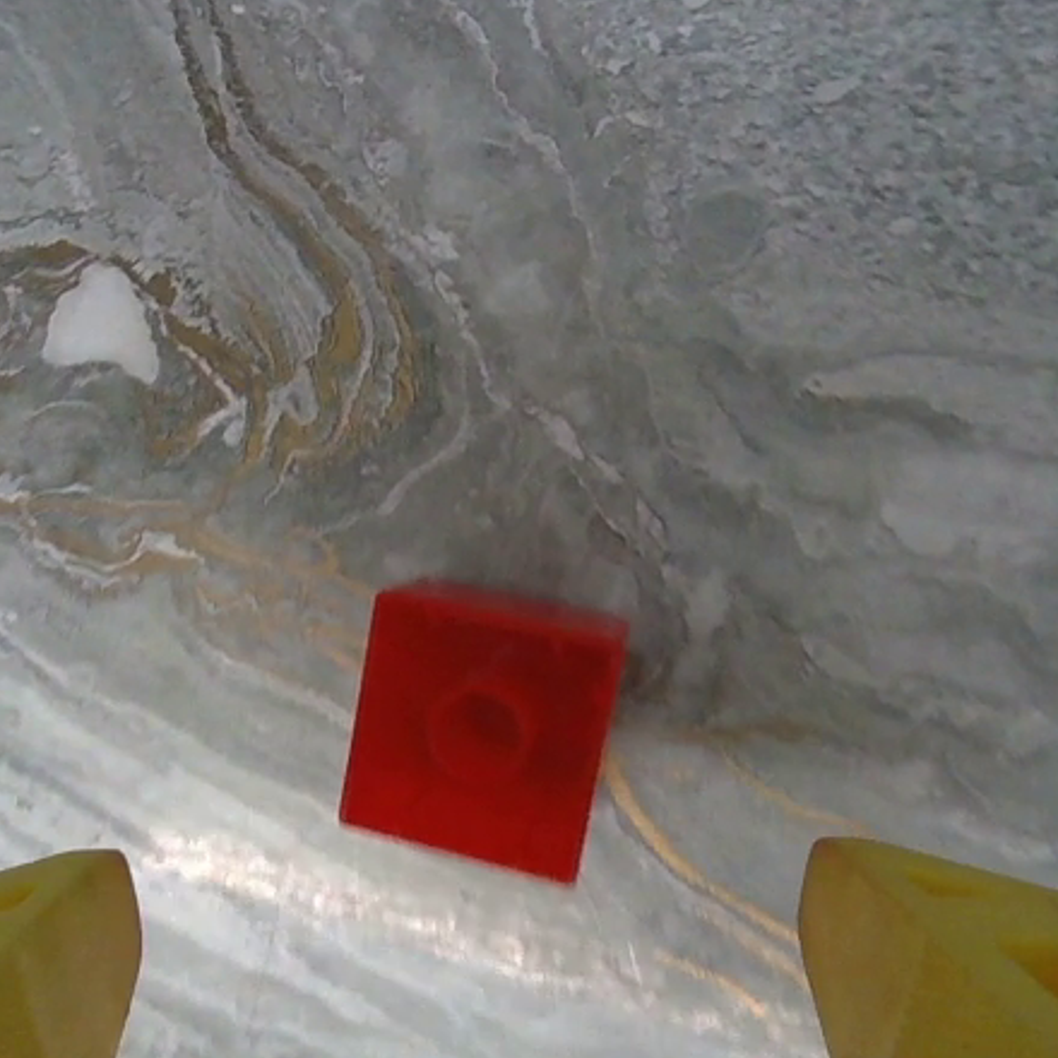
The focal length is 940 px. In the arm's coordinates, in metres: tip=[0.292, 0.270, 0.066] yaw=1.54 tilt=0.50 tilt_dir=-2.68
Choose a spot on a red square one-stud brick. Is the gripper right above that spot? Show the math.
Red square one-stud brick: pixel (486, 729)
Where the gripper would land: (519, 818)
Gap right in the picture ≈ -0.004 m
Gap up in the picture ≈ 0.011 m
Picture right, in the arm's axes = (cos(yaw), sin(yaw)) = (cos(1.54), sin(1.54)) = (0.031, 1.000)
Picture up, in the arm's axes = (-sin(yaw), cos(yaw)) = (-1.000, 0.031)
Move = gap right · picture right + gap up · picture up = -0.004 · (0.031, 1.000) + 0.011 · (-1.000, 0.031) = (-0.011, -0.004) m
Target = tip + move = (0.292, 0.270) + (-0.011, -0.004) = (0.281, 0.266) m
Length of the move = √((-0.011)² + (-0.004)²) = 0.012 m
Lined up (within 0.02 m)? 0.012 < 0.02, so yes
